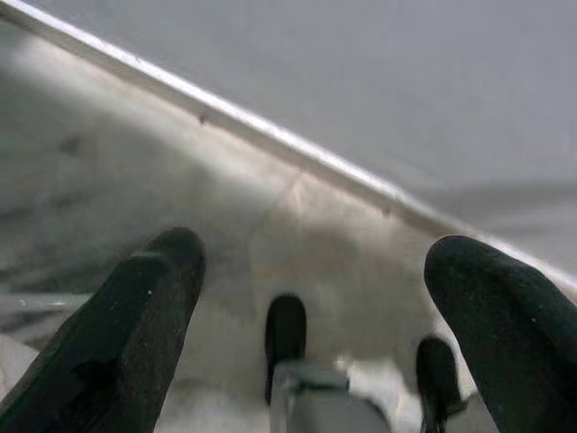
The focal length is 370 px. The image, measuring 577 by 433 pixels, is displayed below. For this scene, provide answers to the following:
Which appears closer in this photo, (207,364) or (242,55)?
(242,55)

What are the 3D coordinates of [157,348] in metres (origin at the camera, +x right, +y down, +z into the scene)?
(-0.026, 0.025, 0.070)

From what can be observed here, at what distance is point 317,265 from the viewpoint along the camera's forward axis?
63.6 cm

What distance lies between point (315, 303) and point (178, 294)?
57.0 cm

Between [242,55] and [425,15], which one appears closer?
[425,15]

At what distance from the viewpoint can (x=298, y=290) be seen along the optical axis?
2.076ft

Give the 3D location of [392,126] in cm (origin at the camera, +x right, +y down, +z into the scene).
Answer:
(11.0, -10.2, 41.9)

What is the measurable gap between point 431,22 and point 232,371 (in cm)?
56.8

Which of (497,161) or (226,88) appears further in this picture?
(226,88)

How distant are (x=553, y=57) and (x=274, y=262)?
48.0cm

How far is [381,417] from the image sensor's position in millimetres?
267

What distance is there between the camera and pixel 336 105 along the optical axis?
43.1cm

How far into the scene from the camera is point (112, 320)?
0.061m

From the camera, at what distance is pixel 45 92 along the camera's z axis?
67.5 cm

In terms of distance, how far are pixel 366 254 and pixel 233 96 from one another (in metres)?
0.341

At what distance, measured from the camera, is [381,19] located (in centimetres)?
28.2

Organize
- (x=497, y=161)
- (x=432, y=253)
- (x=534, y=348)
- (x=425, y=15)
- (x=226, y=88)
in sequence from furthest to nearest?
1. (x=226, y=88)
2. (x=497, y=161)
3. (x=425, y=15)
4. (x=432, y=253)
5. (x=534, y=348)

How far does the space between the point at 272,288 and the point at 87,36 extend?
55.8cm

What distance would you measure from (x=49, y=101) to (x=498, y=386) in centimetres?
81.9

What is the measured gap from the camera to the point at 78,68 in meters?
0.658

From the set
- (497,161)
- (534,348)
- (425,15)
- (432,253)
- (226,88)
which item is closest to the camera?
(534,348)

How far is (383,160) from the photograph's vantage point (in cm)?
51.9

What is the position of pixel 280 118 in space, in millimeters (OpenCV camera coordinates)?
(-22, -148, 558)
